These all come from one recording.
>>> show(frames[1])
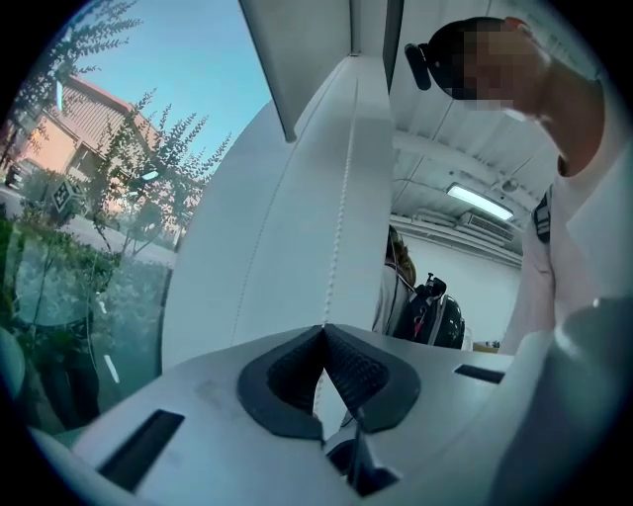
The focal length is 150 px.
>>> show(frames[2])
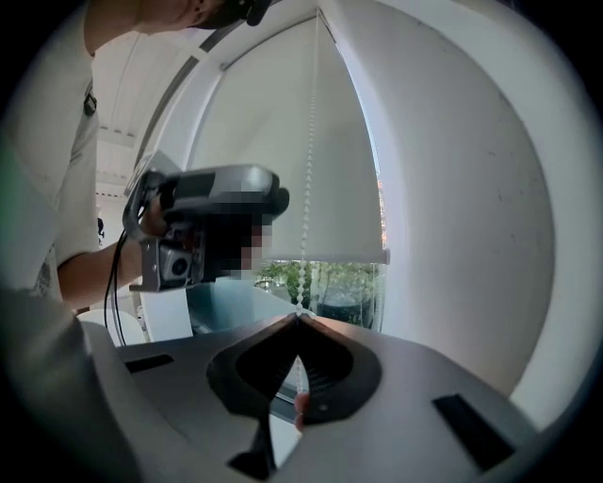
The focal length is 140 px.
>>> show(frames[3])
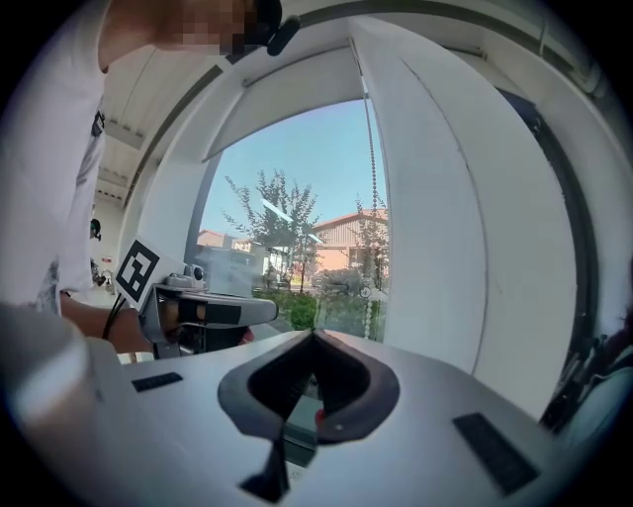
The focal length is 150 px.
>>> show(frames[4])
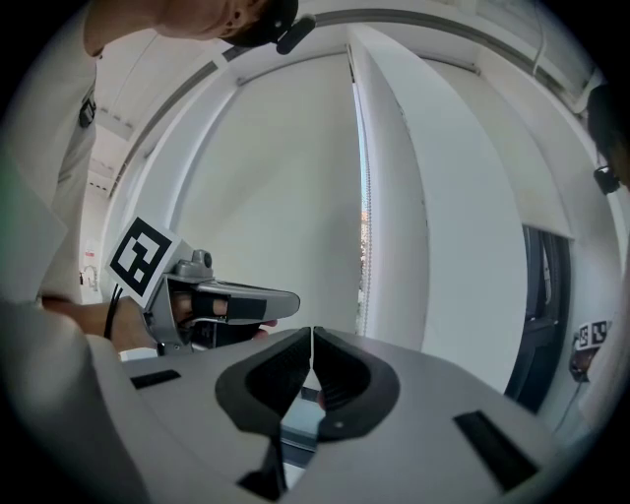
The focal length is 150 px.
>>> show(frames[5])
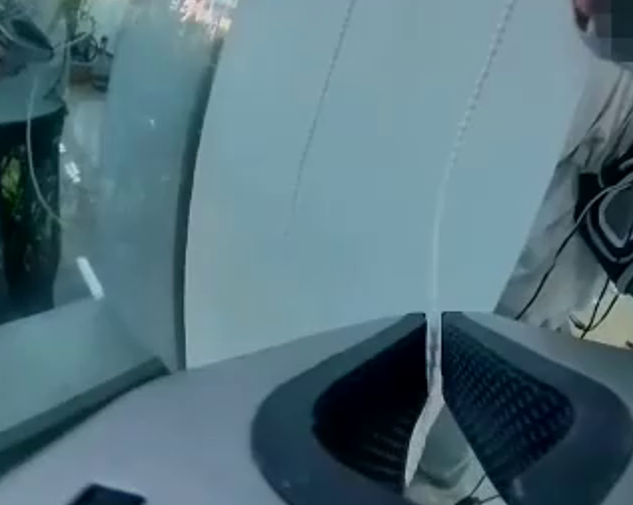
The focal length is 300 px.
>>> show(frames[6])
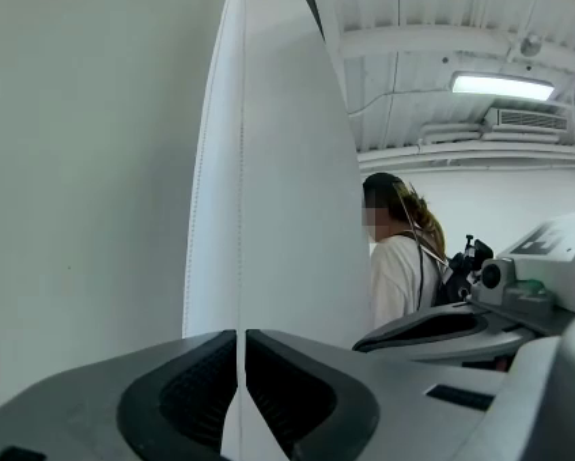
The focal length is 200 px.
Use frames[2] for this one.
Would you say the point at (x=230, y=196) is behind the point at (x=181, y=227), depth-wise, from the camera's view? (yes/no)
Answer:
No.
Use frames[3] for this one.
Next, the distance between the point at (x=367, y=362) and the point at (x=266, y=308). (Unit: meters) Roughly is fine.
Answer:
0.1
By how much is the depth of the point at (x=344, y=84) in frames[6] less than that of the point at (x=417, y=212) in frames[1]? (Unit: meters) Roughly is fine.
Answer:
0.8
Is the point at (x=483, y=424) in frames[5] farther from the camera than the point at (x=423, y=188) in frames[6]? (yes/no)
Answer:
No.
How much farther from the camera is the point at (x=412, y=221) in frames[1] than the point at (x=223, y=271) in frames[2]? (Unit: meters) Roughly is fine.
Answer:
1.9
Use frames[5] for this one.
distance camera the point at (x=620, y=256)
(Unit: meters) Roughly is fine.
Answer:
0.3
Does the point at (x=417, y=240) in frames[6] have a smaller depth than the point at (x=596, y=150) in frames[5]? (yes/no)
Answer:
No.
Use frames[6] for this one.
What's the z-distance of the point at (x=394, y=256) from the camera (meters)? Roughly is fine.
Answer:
0.5
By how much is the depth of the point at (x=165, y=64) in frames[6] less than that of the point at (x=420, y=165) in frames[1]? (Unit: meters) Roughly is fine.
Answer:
1.3
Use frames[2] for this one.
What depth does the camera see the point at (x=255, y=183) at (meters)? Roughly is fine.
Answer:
0.1
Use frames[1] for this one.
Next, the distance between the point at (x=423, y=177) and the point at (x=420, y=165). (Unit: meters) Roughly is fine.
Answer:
0.2
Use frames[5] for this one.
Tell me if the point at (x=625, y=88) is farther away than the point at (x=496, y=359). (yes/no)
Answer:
Yes.
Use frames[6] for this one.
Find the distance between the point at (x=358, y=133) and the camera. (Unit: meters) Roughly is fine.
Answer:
2.3
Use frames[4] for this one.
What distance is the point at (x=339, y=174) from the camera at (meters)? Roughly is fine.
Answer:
0.3
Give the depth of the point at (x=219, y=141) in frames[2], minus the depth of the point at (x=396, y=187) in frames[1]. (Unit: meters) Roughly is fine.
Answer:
-1.5
